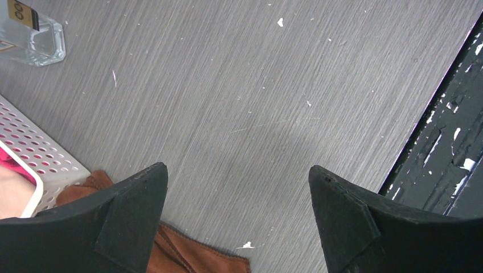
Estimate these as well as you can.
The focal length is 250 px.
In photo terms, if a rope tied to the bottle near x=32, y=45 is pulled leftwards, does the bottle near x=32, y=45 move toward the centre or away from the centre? Away from the centre
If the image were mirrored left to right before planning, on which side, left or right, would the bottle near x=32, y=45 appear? Right
